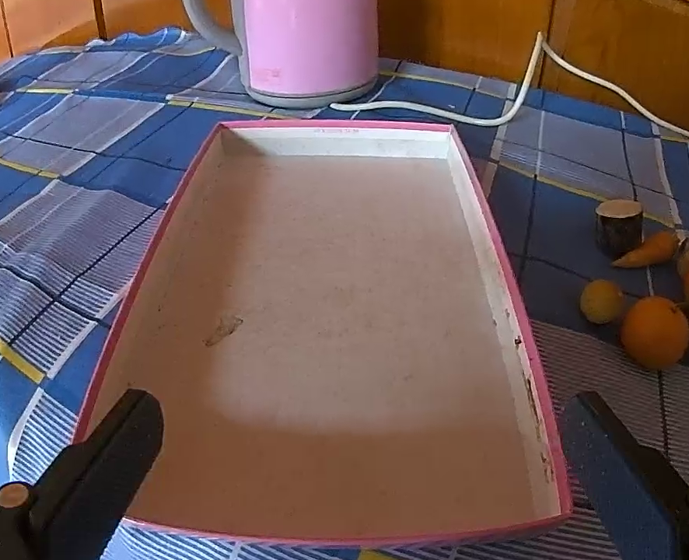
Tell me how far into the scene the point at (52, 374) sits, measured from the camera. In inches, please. 8.5 in
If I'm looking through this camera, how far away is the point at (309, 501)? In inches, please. 6.9 in
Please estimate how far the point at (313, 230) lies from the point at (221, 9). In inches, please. 20.4 in
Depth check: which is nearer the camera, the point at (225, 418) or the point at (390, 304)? the point at (225, 418)
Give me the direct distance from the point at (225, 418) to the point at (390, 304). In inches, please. 4.1 in
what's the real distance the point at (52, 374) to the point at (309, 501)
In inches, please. 5.9 in
